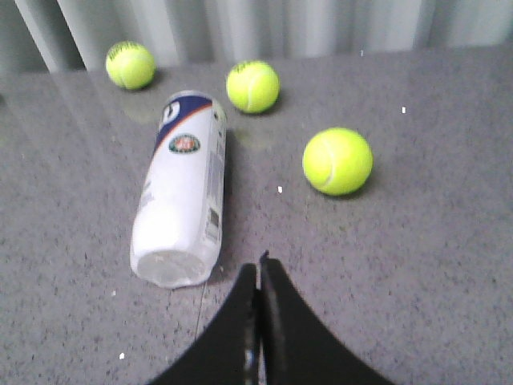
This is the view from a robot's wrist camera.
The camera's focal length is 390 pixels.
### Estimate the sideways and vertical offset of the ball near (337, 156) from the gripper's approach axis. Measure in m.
0.072 to the right; 0.034 down

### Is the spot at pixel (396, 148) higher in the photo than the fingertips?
yes

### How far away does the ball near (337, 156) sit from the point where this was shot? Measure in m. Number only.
0.363

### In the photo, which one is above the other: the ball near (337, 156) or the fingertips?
the ball near (337, 156)

